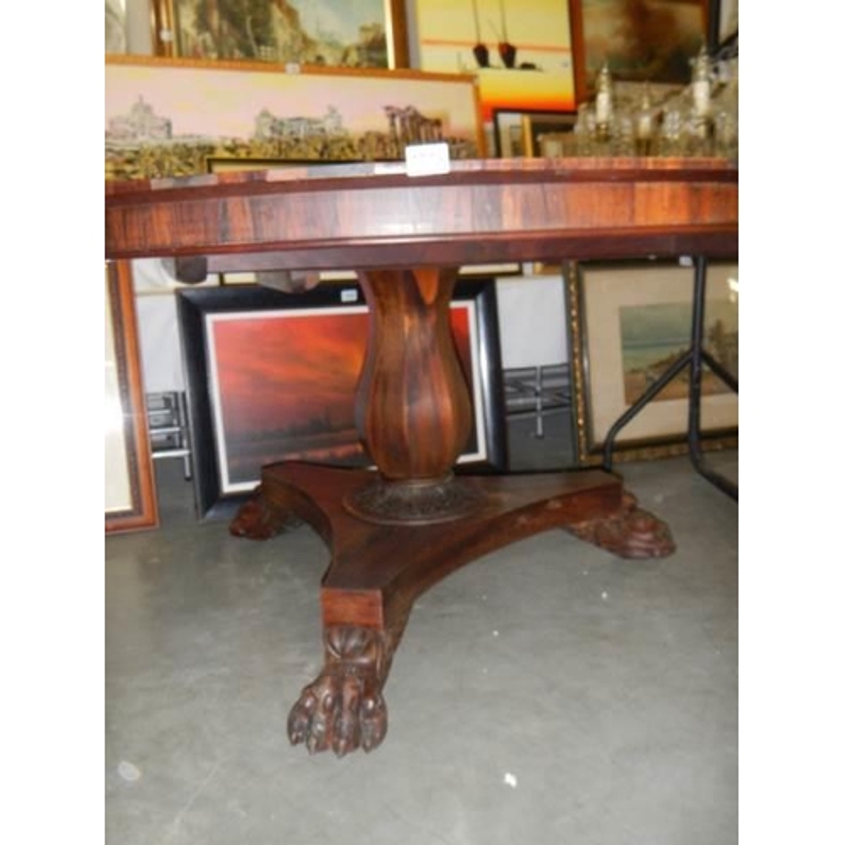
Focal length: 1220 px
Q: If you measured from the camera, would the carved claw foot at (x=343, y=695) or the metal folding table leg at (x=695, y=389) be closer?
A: the carved claw foot
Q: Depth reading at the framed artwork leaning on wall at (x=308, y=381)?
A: 2.70m
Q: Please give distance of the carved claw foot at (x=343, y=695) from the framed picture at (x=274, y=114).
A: 1.68m
